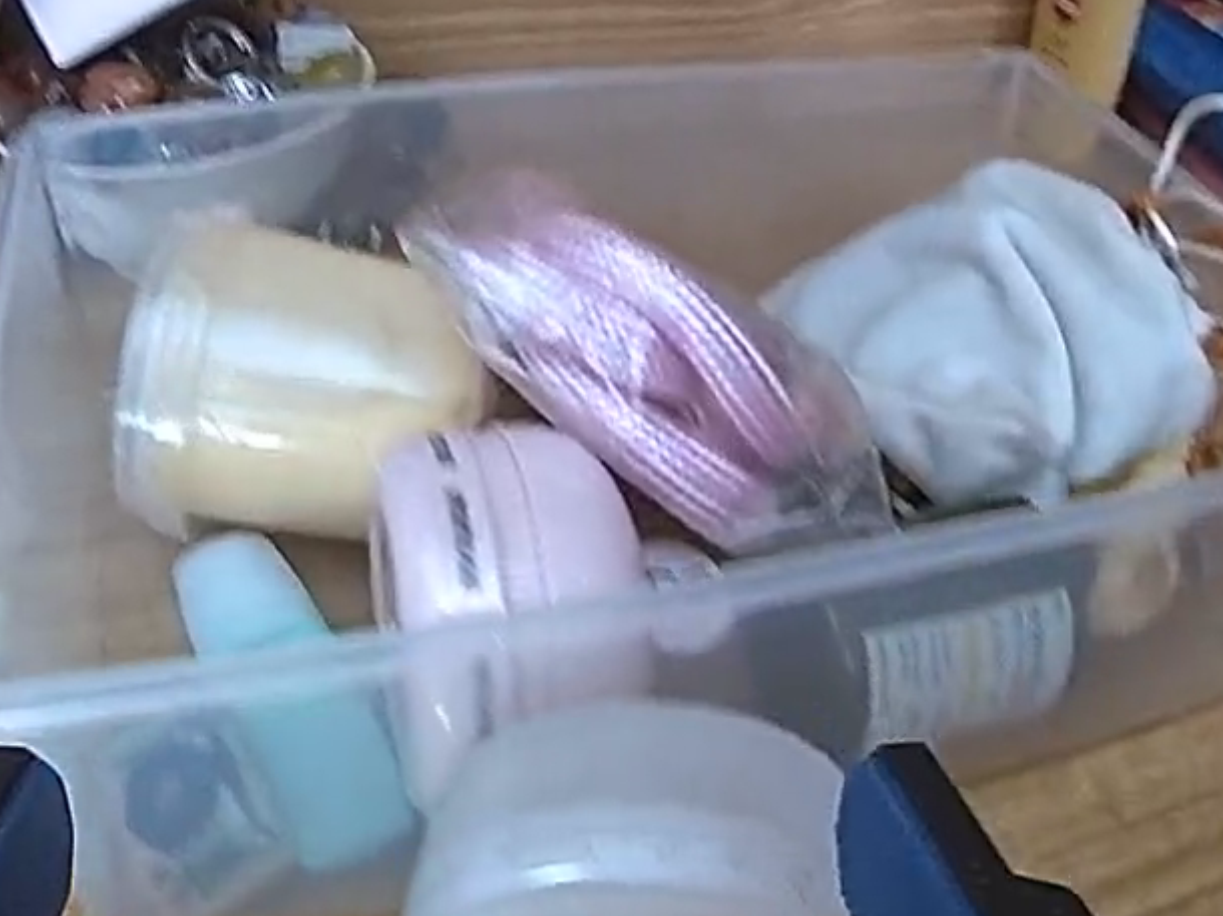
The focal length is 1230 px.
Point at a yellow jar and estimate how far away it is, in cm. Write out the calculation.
Location: (279, 391)
Edges: (268, 531), (336, 245)
Span in the image = √((336 - 268)² + (531 - 245)²) = 294 px
True span ≈ 5.6 cm
Distance from the camera = focal length × true span / span in the image = 1230 × 5.6 / 294 = 23.4 cm
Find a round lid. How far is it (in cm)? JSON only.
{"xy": [640, 908], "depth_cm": 13.1}
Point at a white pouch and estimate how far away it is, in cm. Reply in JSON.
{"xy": [999, 321], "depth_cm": 22.8}
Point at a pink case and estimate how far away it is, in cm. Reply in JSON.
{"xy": [498, 528], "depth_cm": 17.5}
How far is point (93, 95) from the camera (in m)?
0.289
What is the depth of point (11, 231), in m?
0.219
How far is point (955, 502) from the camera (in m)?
0.222
